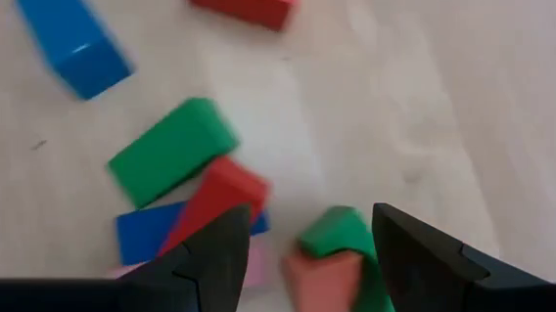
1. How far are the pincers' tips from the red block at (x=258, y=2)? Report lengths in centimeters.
About 11.6 cm straight-line.
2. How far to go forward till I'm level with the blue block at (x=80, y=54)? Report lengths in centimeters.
Roughly 6.0 cm ahead of the tips.
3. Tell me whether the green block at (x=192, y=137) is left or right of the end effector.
For the green block at (x=192, y=137), it's left.
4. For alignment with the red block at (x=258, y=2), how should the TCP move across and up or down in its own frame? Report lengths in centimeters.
Aligning the claw with the red block at (x=258, y=2) in the end effector's frame takes 2.3 cm left and 7.5 cm up.
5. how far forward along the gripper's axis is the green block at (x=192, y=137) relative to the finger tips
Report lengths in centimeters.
Close to 5.1 cm.
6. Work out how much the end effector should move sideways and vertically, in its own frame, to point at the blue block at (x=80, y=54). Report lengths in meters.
The gripper should go 0.106 m left and 0.051 m up.
